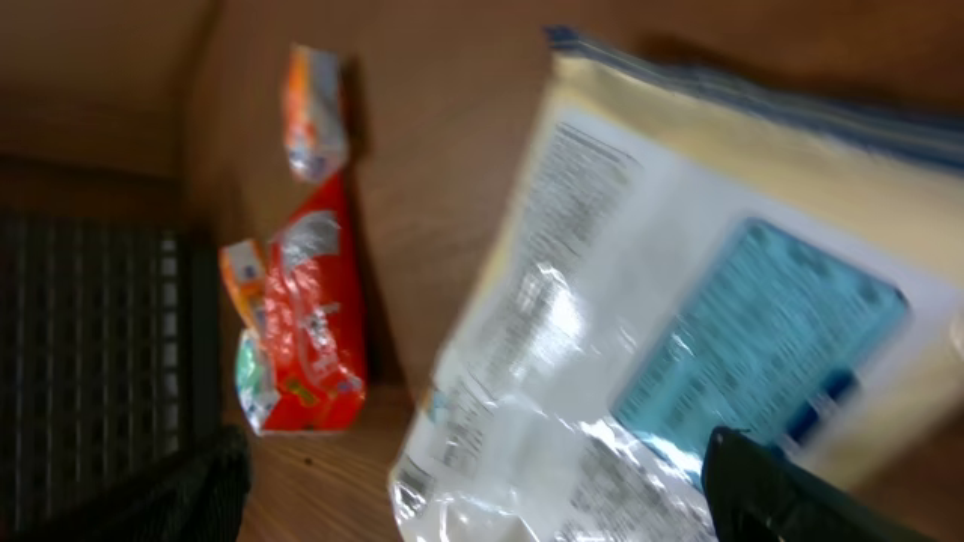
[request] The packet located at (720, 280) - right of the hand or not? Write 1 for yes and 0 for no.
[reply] 1
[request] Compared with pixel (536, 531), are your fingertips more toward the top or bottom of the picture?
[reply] top
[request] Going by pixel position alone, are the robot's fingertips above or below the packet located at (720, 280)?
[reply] below
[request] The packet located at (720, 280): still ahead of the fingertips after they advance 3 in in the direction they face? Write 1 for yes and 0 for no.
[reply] 0
